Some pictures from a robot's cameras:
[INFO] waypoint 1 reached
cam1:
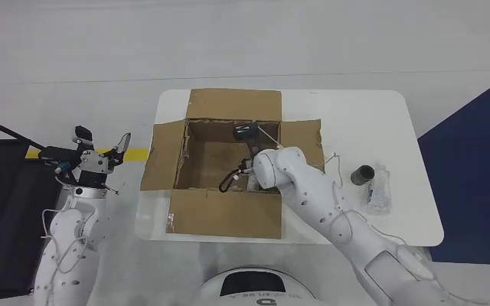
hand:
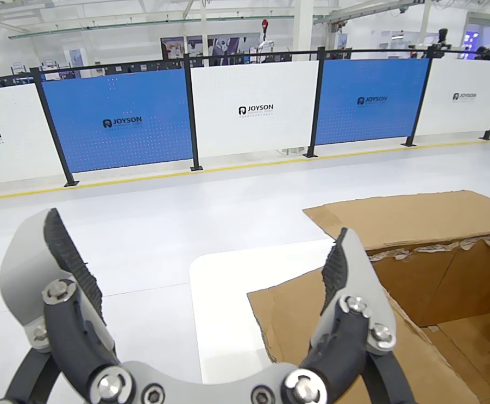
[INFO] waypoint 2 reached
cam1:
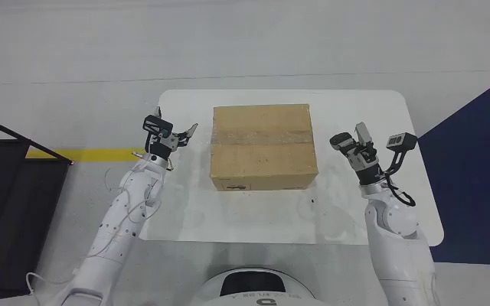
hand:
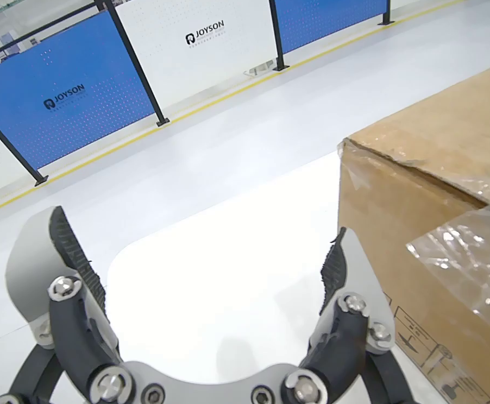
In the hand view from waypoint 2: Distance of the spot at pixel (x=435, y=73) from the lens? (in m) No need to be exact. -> It's roughly 2.0m from the lens.
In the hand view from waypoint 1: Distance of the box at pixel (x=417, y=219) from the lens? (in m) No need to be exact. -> That's 0.4m.
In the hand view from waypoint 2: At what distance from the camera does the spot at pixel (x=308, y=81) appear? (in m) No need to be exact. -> Estimated at 2.4m.
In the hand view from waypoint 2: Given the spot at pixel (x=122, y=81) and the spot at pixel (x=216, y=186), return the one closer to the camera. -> It's the spot at pixel (x=216, y=186).
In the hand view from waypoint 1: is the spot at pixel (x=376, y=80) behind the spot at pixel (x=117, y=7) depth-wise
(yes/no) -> no
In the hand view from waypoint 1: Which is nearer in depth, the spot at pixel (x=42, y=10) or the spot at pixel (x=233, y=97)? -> Going with the spot at pixel (x=233, y=97).
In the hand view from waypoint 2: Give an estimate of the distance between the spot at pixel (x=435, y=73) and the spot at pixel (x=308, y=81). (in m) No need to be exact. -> That's roughly 0.9m.
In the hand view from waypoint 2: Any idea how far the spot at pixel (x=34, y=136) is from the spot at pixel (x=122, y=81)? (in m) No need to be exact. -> Best guess: 1.0m.
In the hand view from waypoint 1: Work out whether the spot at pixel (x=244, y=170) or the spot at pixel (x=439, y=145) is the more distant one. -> The more distant is the spot at pixel (x=439, y=145).
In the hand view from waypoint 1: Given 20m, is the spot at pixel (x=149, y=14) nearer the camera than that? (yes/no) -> yes
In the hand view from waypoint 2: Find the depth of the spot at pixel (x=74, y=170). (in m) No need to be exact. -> It's roughly 2.3m from the lens.
